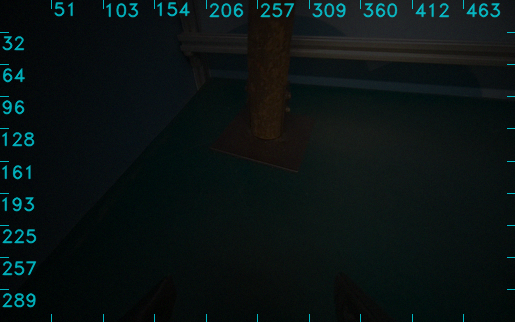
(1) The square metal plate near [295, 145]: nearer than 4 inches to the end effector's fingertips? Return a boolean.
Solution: False
